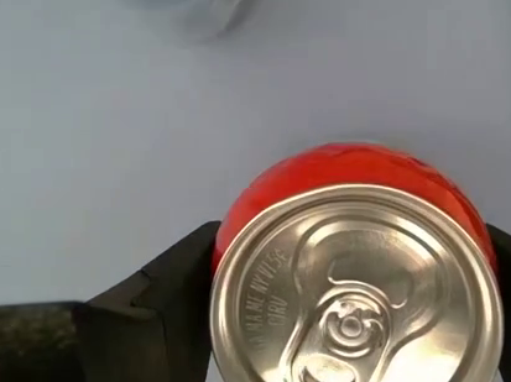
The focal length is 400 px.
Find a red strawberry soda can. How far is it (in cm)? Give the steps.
Pixel: (359, 310)
Edges: (213, 269), (494, 269)
Size in the image = 494 − 213 = 281 px
True size ≈ 5.8 cm
Depth = focal length × true size / size in the image = 400 × 5.8 / 281 = 8.3 cm
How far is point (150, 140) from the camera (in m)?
0.20
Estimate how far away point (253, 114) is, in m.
0.19
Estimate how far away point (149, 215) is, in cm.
20.0
